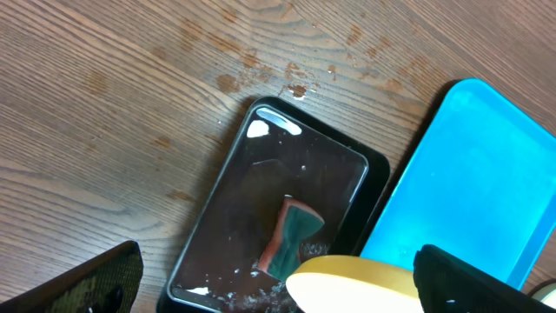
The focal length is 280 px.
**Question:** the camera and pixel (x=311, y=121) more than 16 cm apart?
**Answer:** yes

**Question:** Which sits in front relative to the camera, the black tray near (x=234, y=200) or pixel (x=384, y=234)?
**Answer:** black tray near (x=234, y=200)

